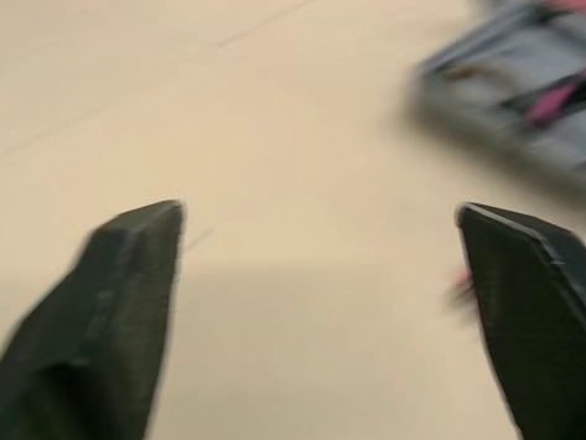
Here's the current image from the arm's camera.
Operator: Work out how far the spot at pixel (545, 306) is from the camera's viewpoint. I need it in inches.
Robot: Maybe 2.6in.
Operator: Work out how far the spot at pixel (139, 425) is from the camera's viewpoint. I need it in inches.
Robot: Maybe 2.7in.
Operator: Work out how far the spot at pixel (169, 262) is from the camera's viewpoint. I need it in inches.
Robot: Maybe 3.5in.
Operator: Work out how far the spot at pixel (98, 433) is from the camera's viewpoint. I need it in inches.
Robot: Maybe 2.5in.
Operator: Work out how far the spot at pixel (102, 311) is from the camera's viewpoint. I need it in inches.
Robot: Maybe 2.4in.
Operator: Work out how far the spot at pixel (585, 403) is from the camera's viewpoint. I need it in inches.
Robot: Maybe 2.4in.
